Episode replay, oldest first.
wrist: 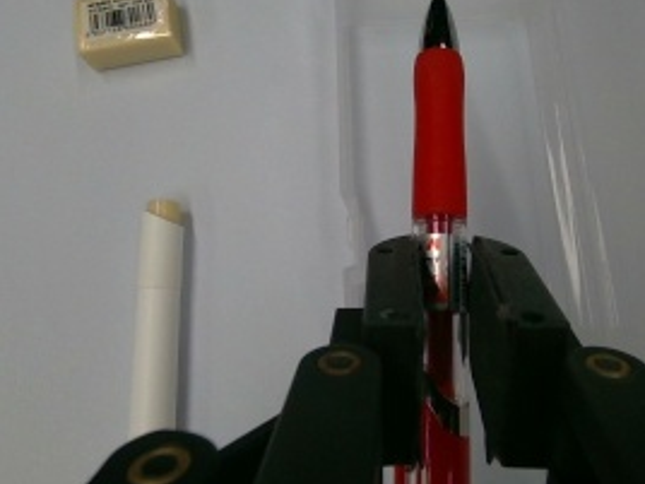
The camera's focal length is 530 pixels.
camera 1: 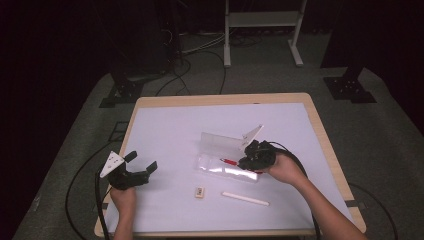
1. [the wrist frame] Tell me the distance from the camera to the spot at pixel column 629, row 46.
Approx. 0.176 meters.
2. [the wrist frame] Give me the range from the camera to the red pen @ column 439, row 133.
Approx. 0.094 meters.
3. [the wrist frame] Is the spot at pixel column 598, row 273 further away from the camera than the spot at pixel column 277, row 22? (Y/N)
N.
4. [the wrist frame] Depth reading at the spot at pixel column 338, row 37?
Approx. 0.191 meters.
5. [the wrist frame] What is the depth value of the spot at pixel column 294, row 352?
Approx. 0.165 meters.
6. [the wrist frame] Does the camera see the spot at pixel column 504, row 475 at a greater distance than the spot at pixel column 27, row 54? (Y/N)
N.
